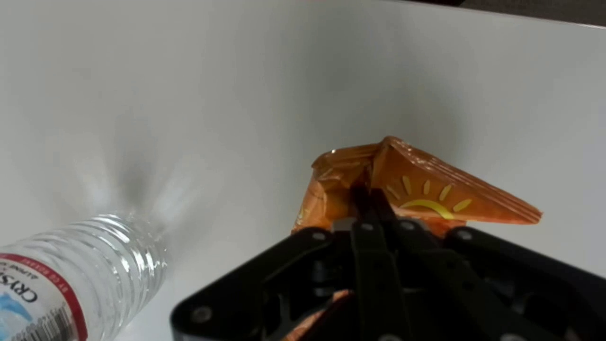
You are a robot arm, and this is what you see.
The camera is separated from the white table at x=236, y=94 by 222 mm.
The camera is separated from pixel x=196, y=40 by 218 mm.
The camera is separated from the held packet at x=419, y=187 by 160 mm.
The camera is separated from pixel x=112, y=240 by 179 mm.
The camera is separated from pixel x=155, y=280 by 208 mm.
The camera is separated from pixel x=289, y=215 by 230 mm.
